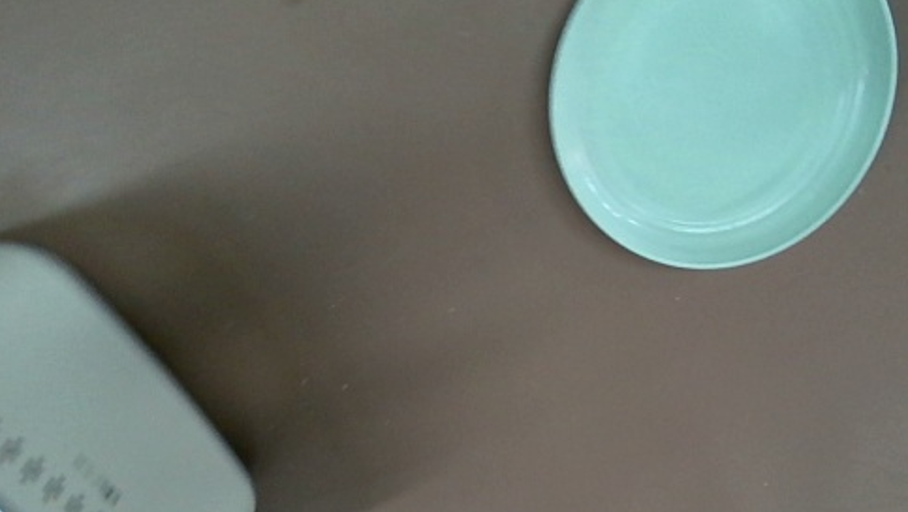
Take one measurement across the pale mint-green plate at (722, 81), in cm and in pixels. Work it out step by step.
True size ≈ 20.0 cm
Edges: (551, 84), (893, 84)
Size in the image = 893 − 551 = 342 px
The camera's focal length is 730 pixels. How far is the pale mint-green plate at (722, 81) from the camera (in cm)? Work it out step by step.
Distance = focal length × true size / size in the image = 730 × 20.0 / 342 = 42.7 cm
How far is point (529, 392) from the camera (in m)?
0.52
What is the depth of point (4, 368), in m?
0.36
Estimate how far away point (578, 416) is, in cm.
53.2
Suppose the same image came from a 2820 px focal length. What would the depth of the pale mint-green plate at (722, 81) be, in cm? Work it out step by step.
Distance = focal length × true size / size in the image = 2820 × 20.0 / 342 = 164.9 cm
